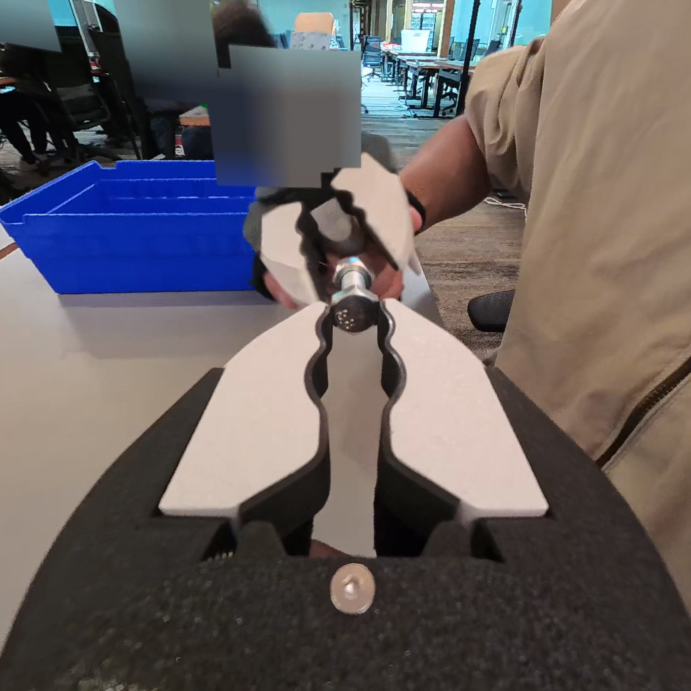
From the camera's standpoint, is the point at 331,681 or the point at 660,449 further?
the point at 660,449

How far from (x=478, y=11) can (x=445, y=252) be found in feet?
7.316

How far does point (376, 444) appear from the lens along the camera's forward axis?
0.290 meters

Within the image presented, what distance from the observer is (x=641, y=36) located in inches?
9.28

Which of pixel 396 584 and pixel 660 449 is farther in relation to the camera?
pixel 660 449

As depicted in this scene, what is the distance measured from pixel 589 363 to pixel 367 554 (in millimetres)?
218

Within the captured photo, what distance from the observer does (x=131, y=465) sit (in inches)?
2.85

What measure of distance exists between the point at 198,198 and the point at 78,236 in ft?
0.684

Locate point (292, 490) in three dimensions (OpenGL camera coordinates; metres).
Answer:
(-0.009, -0.026, -0.069)

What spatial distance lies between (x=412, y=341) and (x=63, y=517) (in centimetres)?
27.4

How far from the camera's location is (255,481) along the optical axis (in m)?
0.068

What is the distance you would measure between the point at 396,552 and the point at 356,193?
0.682 feet

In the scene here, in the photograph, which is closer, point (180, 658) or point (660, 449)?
point (180, 658)

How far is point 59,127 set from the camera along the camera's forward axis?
297.9 cm

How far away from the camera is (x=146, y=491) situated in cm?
6.8

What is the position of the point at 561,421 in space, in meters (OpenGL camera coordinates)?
(0.184, -0.063, -0.309)

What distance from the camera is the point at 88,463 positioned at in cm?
28.1

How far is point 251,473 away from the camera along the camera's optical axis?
70 mm

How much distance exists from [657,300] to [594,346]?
5.4 cm

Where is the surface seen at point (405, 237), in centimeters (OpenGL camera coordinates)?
(2.6, 4.6, -15.4)

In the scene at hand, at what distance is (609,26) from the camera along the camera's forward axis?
10.05 inches
